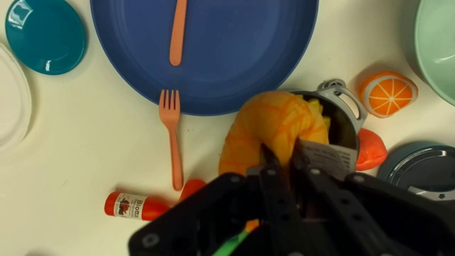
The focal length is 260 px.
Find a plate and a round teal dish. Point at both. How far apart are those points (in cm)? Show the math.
Plate: pixel (249, 35), depth ~ 31.7 cm
Round teal dish: pixel (44, 29), depth ~ 32.8 cm
Difference in the image plane ~ 25.5 cm
Depth difference = 32.8 - 31.7 = 1.1 cm
Distance = sqrt(difference in the image plane**2 + depth difference**2) = sqrt(25.5**2 + 1.1**2) = 25.5 cm
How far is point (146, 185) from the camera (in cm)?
38.0
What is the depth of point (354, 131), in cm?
26.0
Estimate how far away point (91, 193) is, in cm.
38.7
